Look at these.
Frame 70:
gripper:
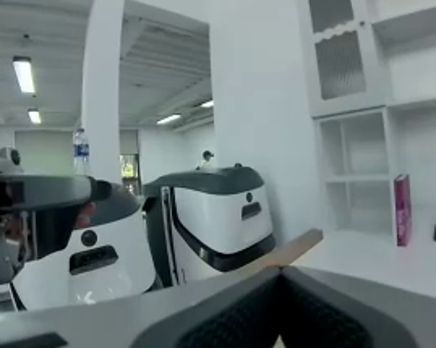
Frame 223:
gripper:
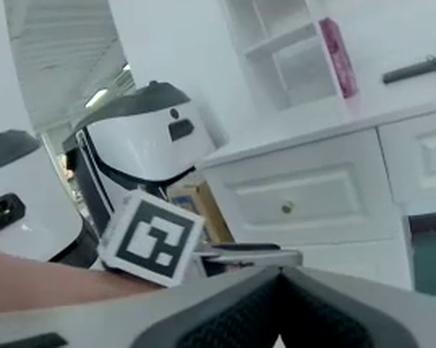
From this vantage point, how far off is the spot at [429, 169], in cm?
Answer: 29.7cm
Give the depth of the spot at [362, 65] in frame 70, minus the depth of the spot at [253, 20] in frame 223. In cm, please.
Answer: -16.2cm
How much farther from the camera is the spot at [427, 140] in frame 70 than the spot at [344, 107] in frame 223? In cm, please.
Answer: 32.9cm
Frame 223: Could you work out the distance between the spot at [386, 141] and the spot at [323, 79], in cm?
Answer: 70.4cm
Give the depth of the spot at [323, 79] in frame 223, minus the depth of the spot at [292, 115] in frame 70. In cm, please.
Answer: -52.8cm
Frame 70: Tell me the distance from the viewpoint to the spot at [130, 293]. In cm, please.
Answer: 90.5cm
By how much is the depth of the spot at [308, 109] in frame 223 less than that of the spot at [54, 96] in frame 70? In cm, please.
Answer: 366.7cm
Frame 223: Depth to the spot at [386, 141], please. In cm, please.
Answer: 32.2cm
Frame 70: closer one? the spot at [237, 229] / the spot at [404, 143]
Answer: The spot at [404, 143]
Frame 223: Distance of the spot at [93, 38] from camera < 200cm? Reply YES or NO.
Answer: NO
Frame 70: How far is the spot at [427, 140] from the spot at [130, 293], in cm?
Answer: 139.3cm
